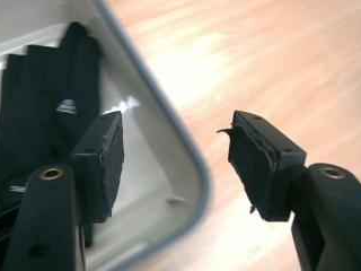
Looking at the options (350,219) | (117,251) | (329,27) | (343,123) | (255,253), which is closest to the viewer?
(350,219)

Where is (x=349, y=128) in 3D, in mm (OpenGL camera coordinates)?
(206, 9, -315)

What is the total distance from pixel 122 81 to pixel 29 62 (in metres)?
0.096

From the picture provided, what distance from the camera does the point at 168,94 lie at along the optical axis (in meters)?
0.281

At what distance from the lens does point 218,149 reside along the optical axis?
27.2 cm

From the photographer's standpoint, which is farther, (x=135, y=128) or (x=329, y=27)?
(x=329, y=27)

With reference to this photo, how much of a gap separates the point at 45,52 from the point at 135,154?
0.142 m

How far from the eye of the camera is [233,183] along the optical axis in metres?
0.264

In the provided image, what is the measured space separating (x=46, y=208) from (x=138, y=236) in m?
0.186

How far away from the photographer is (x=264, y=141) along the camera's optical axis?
0.287 ft

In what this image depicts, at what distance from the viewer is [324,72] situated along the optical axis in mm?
335

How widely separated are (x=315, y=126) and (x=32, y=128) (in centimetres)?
31.4

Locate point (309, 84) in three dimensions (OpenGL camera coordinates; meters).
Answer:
(0.164, 0.066, -0.325)

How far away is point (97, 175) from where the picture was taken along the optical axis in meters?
0.077

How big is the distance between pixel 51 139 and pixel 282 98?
0.872 ft

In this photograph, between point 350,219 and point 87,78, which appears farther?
point 87,78

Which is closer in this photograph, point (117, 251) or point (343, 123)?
point (117, 251)

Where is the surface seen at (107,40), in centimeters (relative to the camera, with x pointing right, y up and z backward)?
(-6.7, 8.7, -21.9)

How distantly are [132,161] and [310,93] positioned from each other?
23.9 centimetres

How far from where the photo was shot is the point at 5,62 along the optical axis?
0.250 meters

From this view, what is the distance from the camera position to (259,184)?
89 millimetres

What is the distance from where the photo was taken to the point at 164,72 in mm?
288

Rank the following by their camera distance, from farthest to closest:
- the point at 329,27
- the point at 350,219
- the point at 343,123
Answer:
the point at 329,27
the point at 343,123
the point at 350,219
